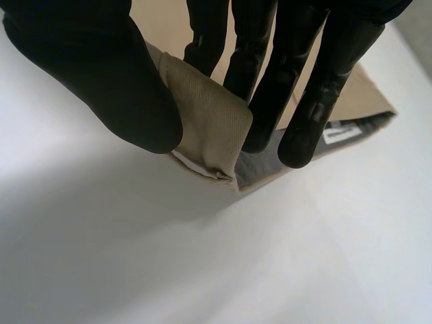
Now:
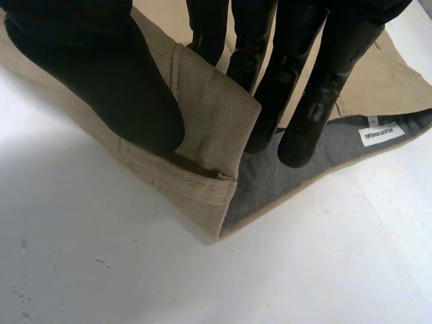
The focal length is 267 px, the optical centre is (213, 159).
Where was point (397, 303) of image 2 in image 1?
[335, 293]
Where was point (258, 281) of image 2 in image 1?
[210, 276]
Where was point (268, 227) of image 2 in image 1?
[221, 231]
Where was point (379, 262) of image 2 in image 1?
[322, 259]
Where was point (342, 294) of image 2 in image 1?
[285, 286]
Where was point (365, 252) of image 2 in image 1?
[309, 250]
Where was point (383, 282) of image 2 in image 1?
[323, 276]
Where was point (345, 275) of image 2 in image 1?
[289, 270]
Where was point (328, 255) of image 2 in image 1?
[274, 254]
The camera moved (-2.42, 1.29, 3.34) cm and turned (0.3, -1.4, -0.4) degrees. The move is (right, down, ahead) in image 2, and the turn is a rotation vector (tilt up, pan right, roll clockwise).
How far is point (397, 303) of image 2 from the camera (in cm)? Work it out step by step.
Same point in image 1: (335, 293)
Lens distortion: small
With the camera's turn undone = (335, 293) rotated by (-0.3, 1.4, 0.4) degrees = (342, 297)
Parallax in x = 342 − 397 = -55 px
Pixels from centre = 342 − 213 = 129 px
Depth = (focal length × move right − pixels from centre × move ahead) ÷ parallax = (267 × (-2.42) − 129 × 3.34) ÷ (-55) = (-646.14 − 430.86) ÷ (-55) = -1077 ÷ (-55) = 19.6 cm
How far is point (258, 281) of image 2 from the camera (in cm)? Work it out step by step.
Same point in image 1: (210, 276)
Lens distortion: small
With the camera's turn undone = (210, 276) rotated by (-0.3, 1.4, 0.4) degrees = (216, 278)
Parallax in x = 216 − 258 = -42 px
Pixels from centre = 216 − 213 = 3 px
Depth = (focal length × move right − pixels from centre × move ahead) ÷ parallax = (267 × (-2.42) − 3 × 3.34) ÷ (-42) = (-646.14 − 10.02) ÷ (-42) = -656.16 ÷ (-42) = 15.6 cm
